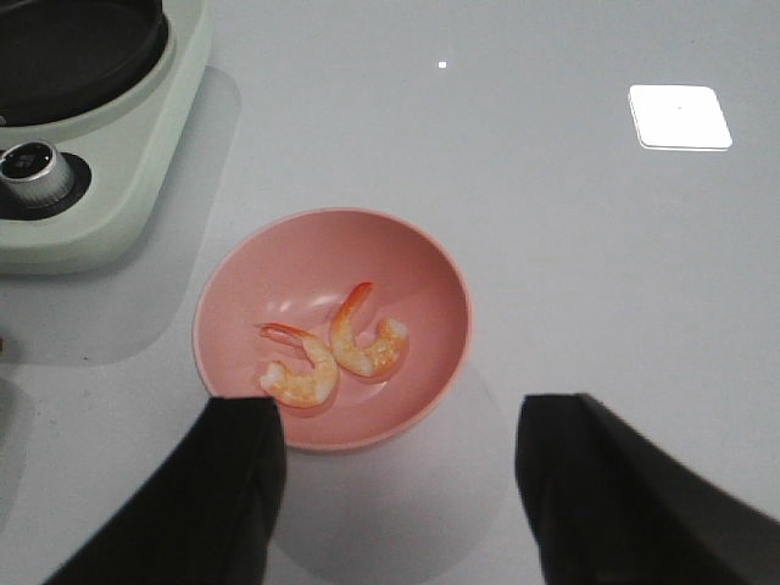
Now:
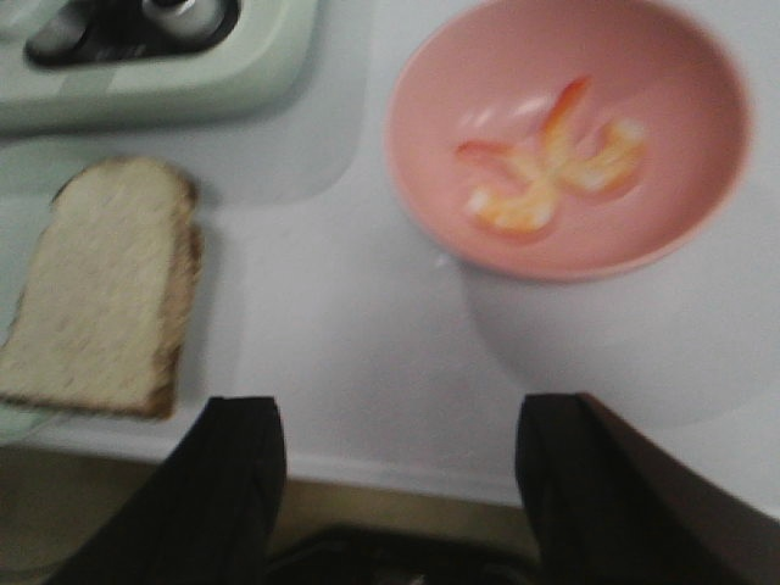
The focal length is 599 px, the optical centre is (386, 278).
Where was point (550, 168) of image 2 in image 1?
[336, 352]
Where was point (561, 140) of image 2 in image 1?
[346, 330]
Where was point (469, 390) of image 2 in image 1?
hidden
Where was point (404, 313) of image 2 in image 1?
hidden
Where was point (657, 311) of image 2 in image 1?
[411, 479]
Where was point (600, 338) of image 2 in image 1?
[364, 502]
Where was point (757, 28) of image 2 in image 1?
[494, 262]
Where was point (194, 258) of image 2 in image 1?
out of view
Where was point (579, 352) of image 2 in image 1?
[346, 515]
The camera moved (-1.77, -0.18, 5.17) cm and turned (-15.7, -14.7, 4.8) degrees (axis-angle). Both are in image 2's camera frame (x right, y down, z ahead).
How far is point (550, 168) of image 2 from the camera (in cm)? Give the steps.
Match in image 1: (336, 352)
Lens distortion: small
Without the rotation = (336, 352) rotated by (15.7, 14.7, -4.8) degrees = (491, 183)
Disparity in x = 491 - 550 = -59 px
Pixels from centre = 491 - 386 = 105 px
Depth = (focal length × move right - pixels from centre × move ahead) / disparity = (599 × (-1.77) - 105 × 5.17) / (-59) = (-1060.23 - 542.85) / (-59) = -1603.08 / (-59) = 27.2 cm
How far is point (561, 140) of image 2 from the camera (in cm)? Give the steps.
Match in image 1: (346, 330)
Lens distortion: small
Without the rotation = (346, 330) rotated by (15.7, 14.7, -4.8) degrees = (500, 160)
Disparity in x = 500 - 561 = -61 px
Pixels from centre = 500 - 386 = 114 px
Depth = (focal length × move right - pixels from centre × move ahead) / disparity = (599 × (-1.77) - 114 × 5.17) / (-61) = (-1060.23 - 589.38) / (-61) = -1649.61 / (-61) = 27.0 cm
